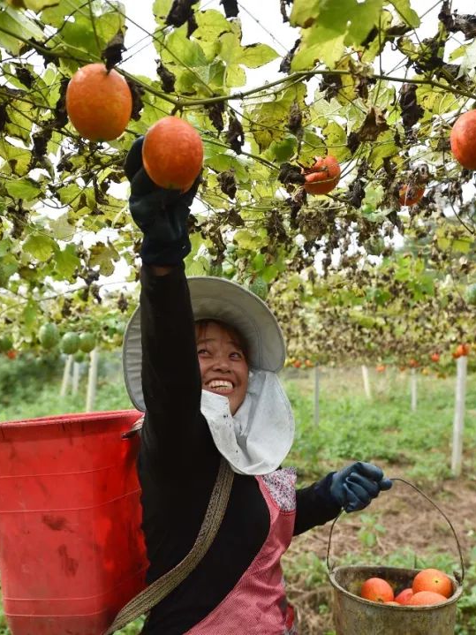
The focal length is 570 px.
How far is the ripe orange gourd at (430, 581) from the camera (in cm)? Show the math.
Edge pixels: (412, 581), (454, 589)
Actual size ~ 16.8 cm
Size in the image = sqrt((454 - 412)**2 + (589 - 581)**2) = 43 px
Depth = focal length * actual size / size in the image = 570 * 16.8 / 43 = 222.7 cm
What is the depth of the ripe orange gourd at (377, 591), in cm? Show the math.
Edge pixels: (360, 591), (394, 591)
Actual size ~ 13.5 cm
Size in the image = 394 - 360 = 34 px
Depth = focal length * actual size / size in the image = 570 * 13.5 / 34 = 226.3 cm
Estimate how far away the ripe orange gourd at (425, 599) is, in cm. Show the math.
Edge pixels: (409, 599), (448, 599)
Actual size ~ 14.2 cm
Size in the image = 448 - 409 = 39 px
Depth = focal length * actual size / size in the image = 570 * 14.2 / 39 = 207.5 cm
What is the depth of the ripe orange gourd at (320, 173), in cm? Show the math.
Edge pixels: (324, 156), (324, 194)
Actual size ~ 12.5 cm
Size in the image = 194 - 156 = 38 px
Depth = focal length * actual size / size in the image = 570 * 12.5 / 38 = 187.5 cm
